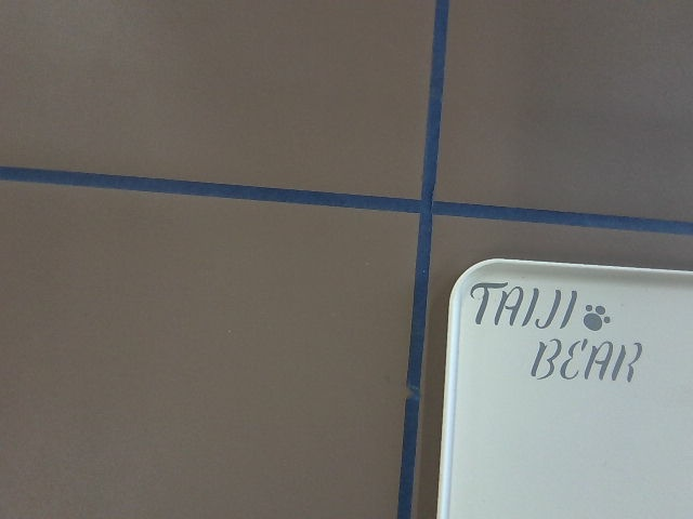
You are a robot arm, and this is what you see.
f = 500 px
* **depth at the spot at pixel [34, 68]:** 363 millimeters
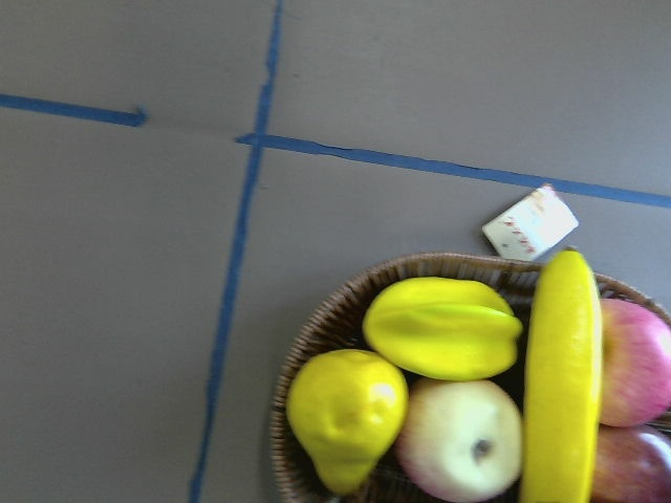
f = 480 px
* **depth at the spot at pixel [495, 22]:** 412 millimeters
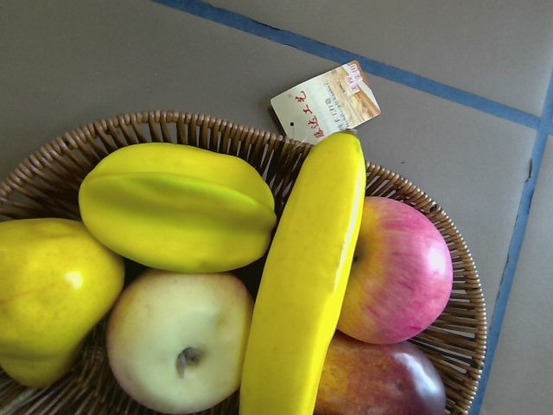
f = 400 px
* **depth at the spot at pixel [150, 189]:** 194 millimeters
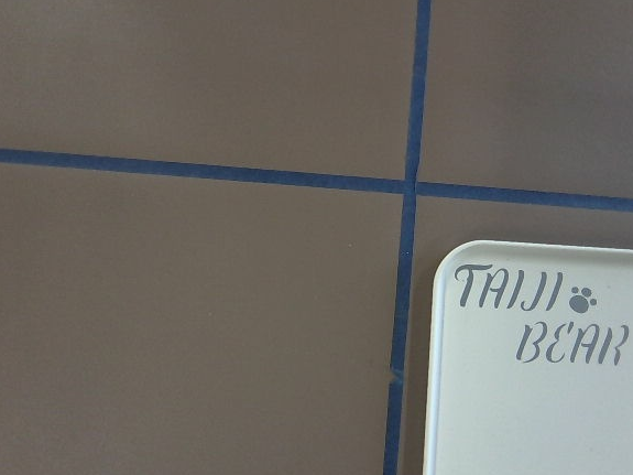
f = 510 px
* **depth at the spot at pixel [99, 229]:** 368 millimeters
